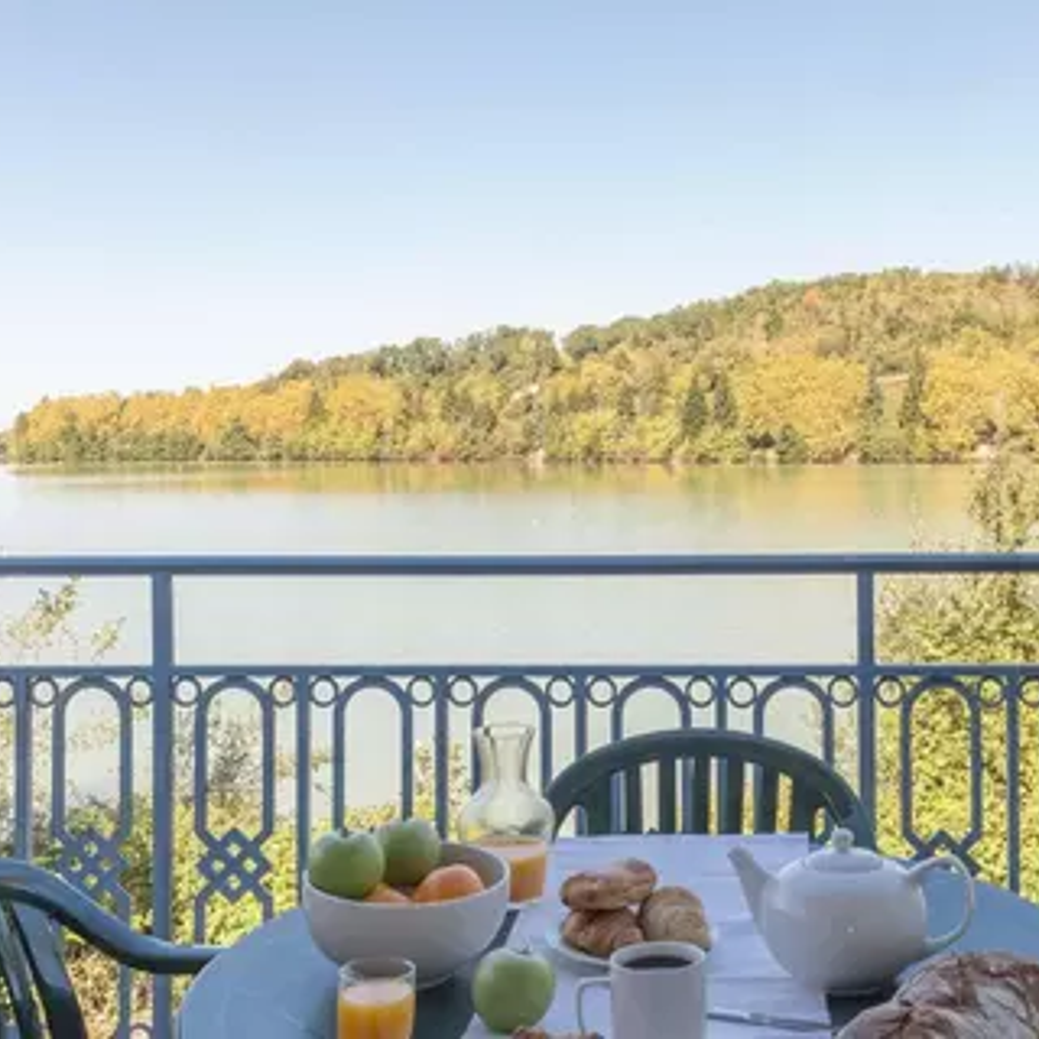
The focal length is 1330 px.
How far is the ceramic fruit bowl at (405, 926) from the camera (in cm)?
126.2
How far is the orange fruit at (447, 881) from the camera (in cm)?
128.5
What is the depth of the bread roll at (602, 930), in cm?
134.8
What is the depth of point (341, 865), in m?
1.265
